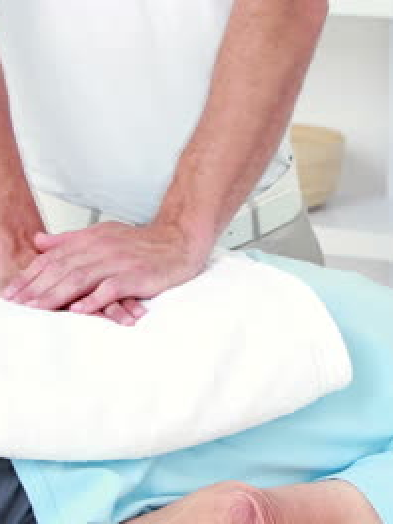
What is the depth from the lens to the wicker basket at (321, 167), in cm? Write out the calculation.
Opposite edges: (302, 123), (316, 209)
Physical size across the view ≈ 18.5 cm
Size in the image = √((316 - 302)² + (209 - 123)²) = 87 px
Focal length ≈ 1650 px
Depth = focal length · physical size / size in the image = 1650 · 18.5 / 87 = 350.9 cm
